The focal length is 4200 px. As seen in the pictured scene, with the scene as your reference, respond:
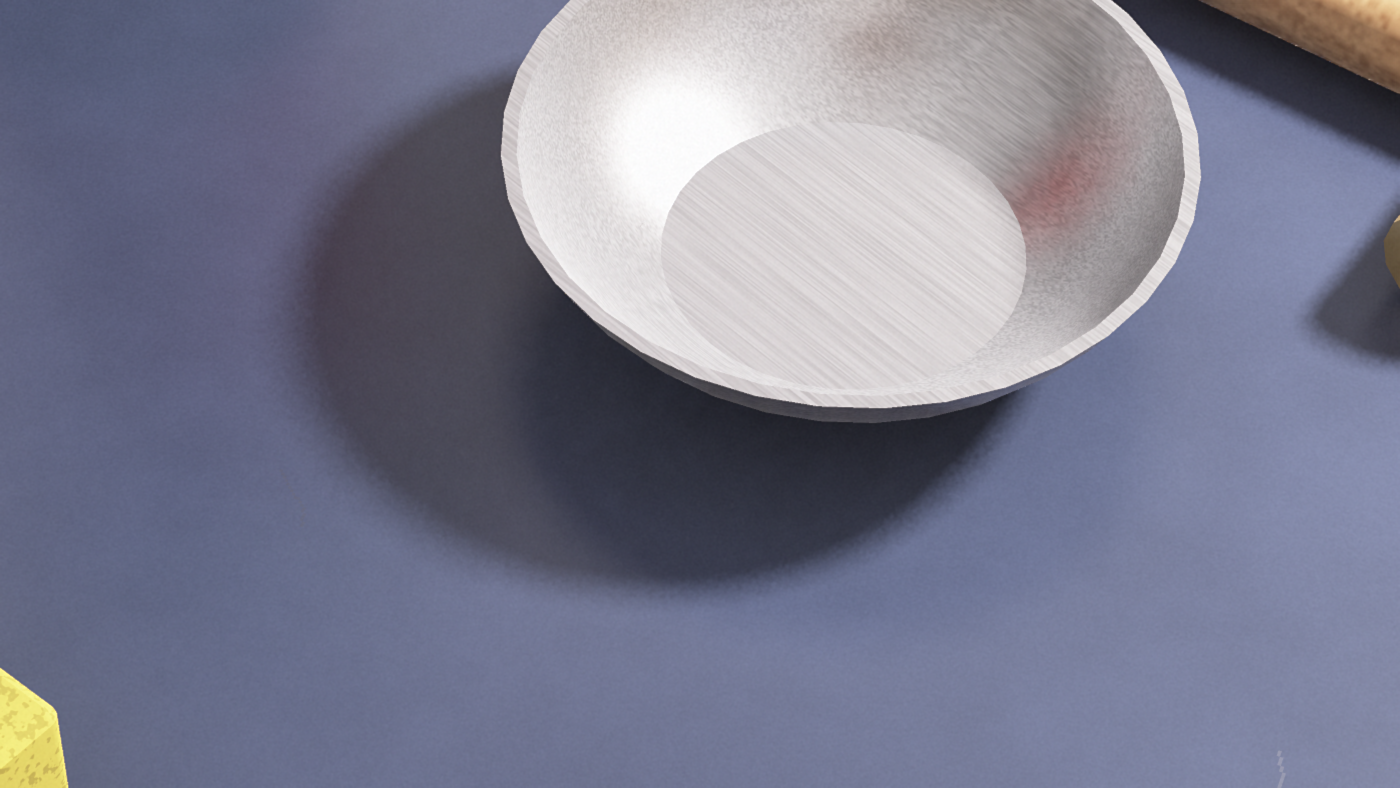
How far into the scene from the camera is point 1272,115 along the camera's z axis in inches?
33.94

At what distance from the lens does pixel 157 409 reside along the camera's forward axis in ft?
2.636

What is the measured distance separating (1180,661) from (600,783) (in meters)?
0.110

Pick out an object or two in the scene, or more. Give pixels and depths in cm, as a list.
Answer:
- bowl [852,190]: 84.0 cm

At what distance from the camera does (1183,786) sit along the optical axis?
0.750 meters

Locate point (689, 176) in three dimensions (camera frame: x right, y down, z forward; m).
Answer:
(-0.002, -0.044, 0.841)

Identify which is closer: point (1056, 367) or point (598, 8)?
point (1056, 367)

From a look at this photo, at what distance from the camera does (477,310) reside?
82.2 centimetres

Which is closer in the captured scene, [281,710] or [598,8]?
[281,710]

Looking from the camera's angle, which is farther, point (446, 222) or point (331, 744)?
point (446, 222)

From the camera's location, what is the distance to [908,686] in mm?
763

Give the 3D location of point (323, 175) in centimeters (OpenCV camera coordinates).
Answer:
(-7.6, -4.4, 84.5)

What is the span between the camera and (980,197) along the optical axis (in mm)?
839

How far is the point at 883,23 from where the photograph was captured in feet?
2.799

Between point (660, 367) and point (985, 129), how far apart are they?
0.108m

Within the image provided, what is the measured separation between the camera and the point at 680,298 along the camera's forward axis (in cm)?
82.0

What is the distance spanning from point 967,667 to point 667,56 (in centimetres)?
15.2
